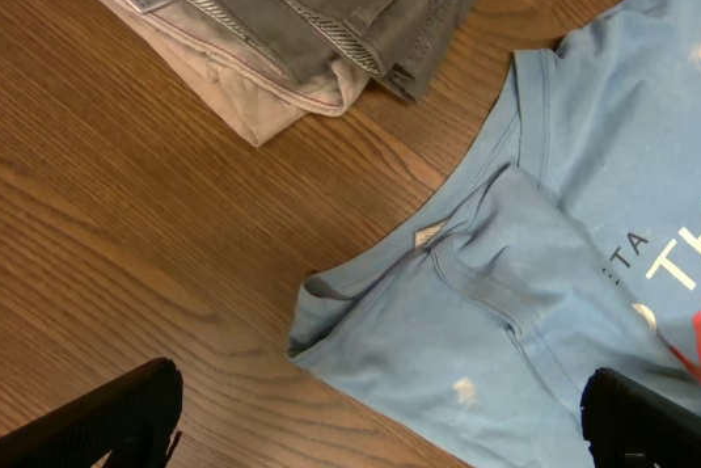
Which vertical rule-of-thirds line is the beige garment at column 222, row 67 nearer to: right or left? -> left
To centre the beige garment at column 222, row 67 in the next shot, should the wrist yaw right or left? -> left
